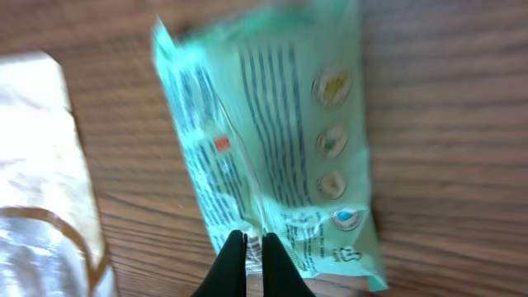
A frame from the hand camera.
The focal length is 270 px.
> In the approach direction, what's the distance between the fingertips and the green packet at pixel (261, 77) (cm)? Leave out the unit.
4.1
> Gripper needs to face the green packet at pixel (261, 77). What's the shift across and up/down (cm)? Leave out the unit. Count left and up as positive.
(0.0, 5.1)
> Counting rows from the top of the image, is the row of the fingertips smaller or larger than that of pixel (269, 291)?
smaller
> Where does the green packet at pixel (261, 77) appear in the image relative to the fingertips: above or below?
above
